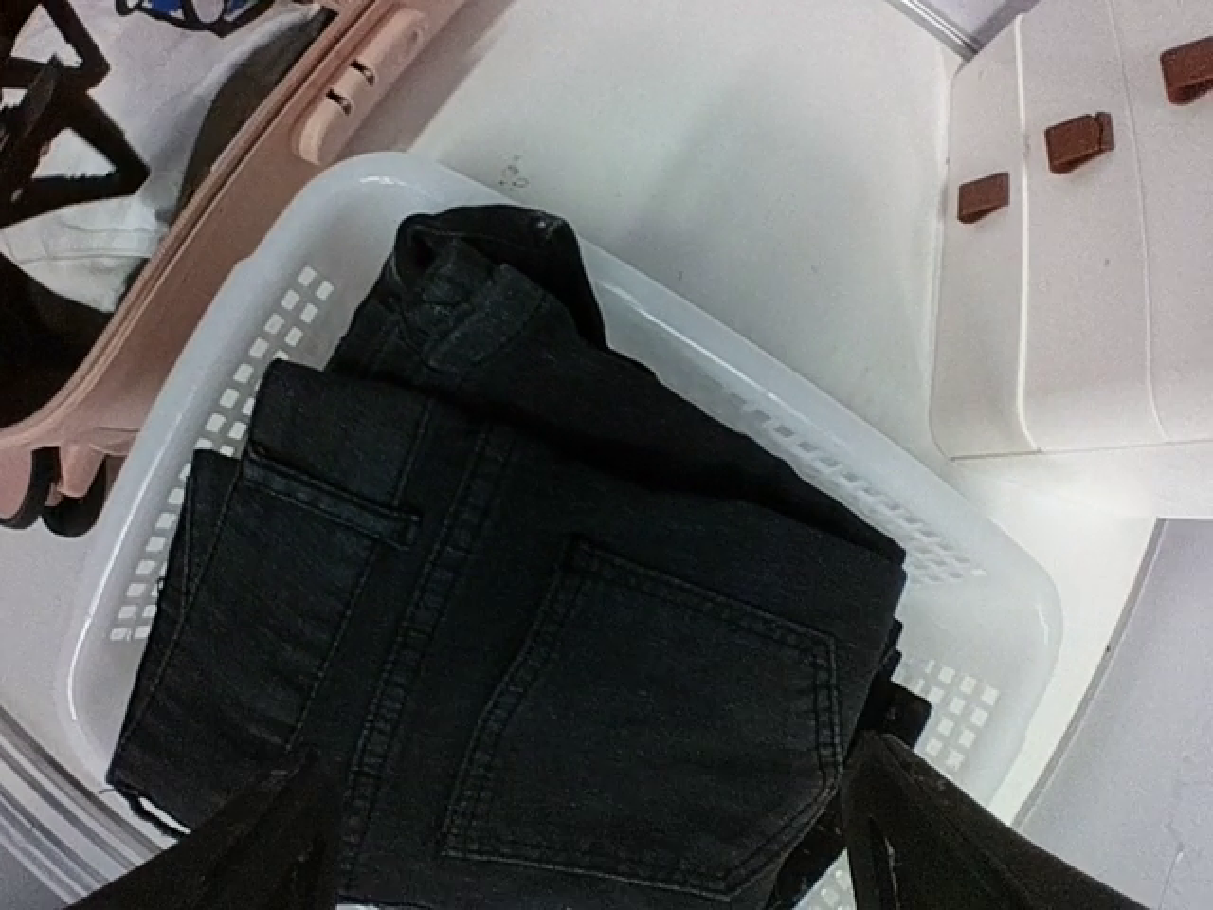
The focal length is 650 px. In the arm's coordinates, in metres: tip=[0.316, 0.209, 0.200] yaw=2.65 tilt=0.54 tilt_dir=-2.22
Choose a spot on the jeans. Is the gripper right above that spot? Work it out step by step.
Jeans: pixel (571, 630)
Going straight down, the gripper lands at: (565, 642)
Offset right in the image ≈ 0.002 m
Offset up in the image ≈ 0.005 m
Image right, in the arm's axes = (cos(yaw), sin(yaw)) = (cos(2.65), sin(2.65)) = (-0.882, 0.472)
Image up, in the arm's axes = (-sin(yaw), cos(yaw)) = (-0.472, -0.882)
Move = offset right × image right + offset up × image up = 0.002 × (-0.882, 0.472) + 0.005 × (-0.472, -0.882) = (-0.004, -0.003) m
Target = tip + move = (0.316, 0.209) + (-0.004, -0.003) = (0.312, 0.206) m
Length of the move = √((-0.004)² + (-0.003)²) = 0.005 m
Lined up (within 0.02 m)? 0.005 < 0.02, so yes
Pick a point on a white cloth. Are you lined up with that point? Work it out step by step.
White cloth: pixel (86, 247)
Going straight down, the gripper lands at: (565, 642)
Offset right in the image ≈ -0.240 m
Offset up in the image ≈ 0.173 m
Image right, in the arm's axes = (cos(yaw), sin(yaw)) = (cos(2.65), sin(2.65)) = (-0.882, 0.472)
Image up, in the arm's axes = (-sin(yaw), cos(yaw)) = (-0.472, -0.882)
Move = offset right × image right + offset up × image up = -0.240 × (-0.882, 0.472) + 0.173 × (-0.472, -0.882) = (0.130, -0.266) m
Target = tip + move = (0.316, 0.209) + (0.130, -0.266) = (0.446, -0.057) m
Length of the move = √(0.130² + (-0.266)²) = 0.296 m
Lined up (within 0.02 m)? 0.296 ≥ 0.02, so no
